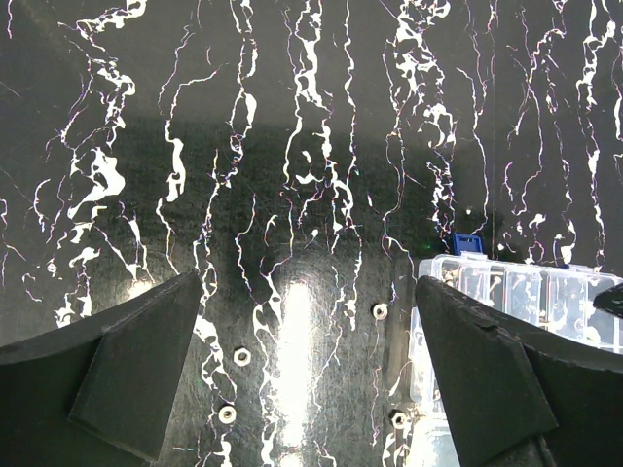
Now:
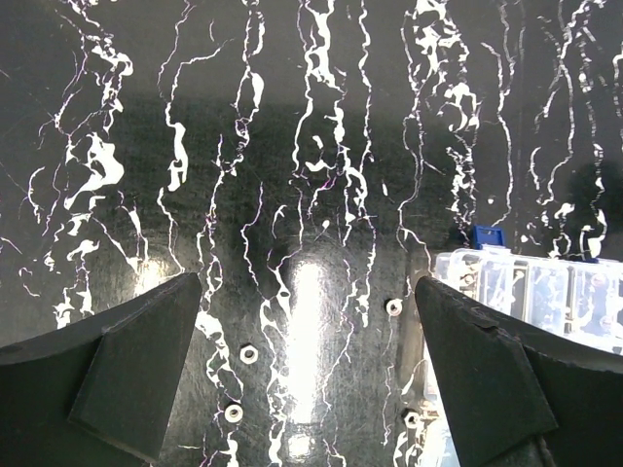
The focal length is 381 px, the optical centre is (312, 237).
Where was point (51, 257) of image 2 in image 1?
[53, 263]
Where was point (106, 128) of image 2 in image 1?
[109, 143]
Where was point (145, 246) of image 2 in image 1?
[144, 253]
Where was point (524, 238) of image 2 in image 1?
[500, 246]
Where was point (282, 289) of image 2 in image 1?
[274, 294]
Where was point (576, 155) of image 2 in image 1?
[546, 169]
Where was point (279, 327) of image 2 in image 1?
[271, 331]
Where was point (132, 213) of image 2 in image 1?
[132, 222]
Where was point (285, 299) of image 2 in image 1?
[277, 303]
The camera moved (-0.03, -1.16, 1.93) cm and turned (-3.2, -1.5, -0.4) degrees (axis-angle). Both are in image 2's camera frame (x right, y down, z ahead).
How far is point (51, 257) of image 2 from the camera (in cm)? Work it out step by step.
Match in image 1: (53, 263)
Lens distortion: small
Corrected for the turn = (53, 263) rotated by (3.2, 1.5, 0.4) degrees = (68, 240)
Shift in x = 68 - 51 = 17 px
Pixels from centre = 68 - 312 = -244 px
Depth = (focal length × move right - pixels from centre × move ahead) / shift = (381 × (-0.03) - (-244) × 1.93) / 17 = (-11.43 - (-470.92)) / 17 = 459.49 / 17 = 27.0 cm
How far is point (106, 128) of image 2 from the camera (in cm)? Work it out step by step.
Match in image 1: (109, 143)
Lens distortion: small
Corrected for the turn = (109, 143) rotated by (3.2, 1.5, 0.4) degrees = (119, 120)
Shift in x = 119 - 106 = 13 px
Pixels from centre = 119 - 312 = -193 px
Depth = (focal length × move right - pixels from centre × move ahead) / shift = (381 × (-0.03) - (-193) × 1.93) / 13 = (-11.43 - (-372.49)) / 13 = 361.06 / 13 = 27.8 cm
